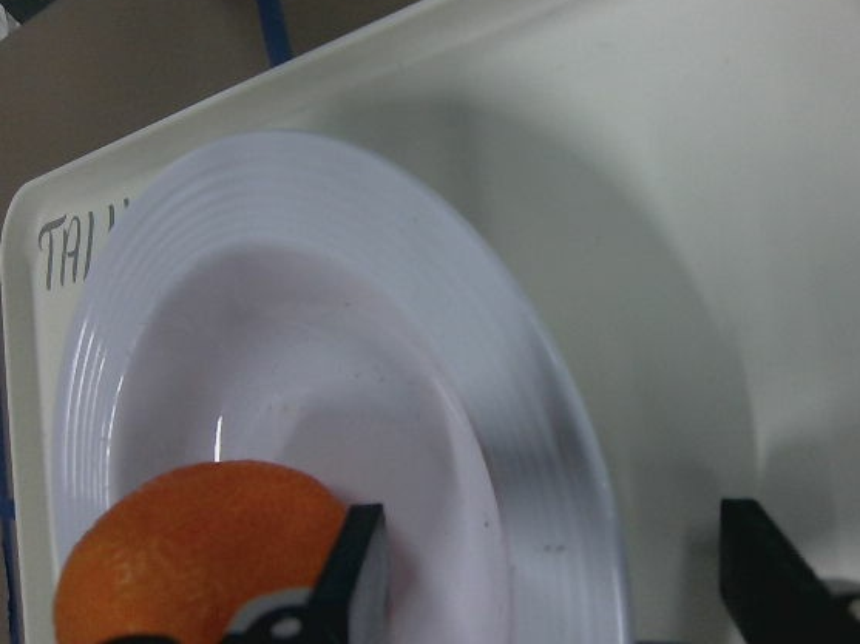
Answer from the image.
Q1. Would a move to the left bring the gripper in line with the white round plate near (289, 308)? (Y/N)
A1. Y

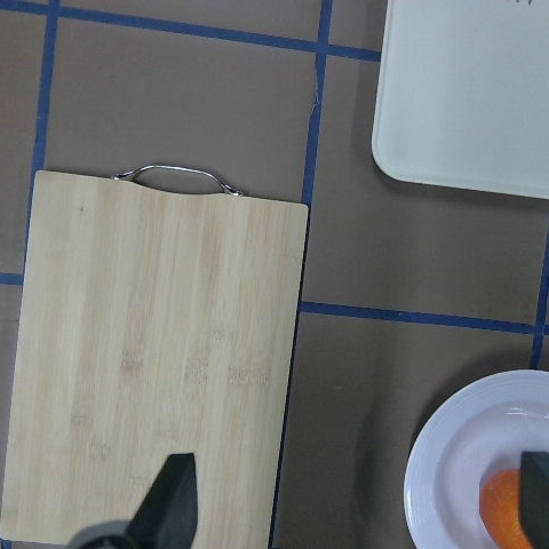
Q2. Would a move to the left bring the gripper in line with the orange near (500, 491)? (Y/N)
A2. N

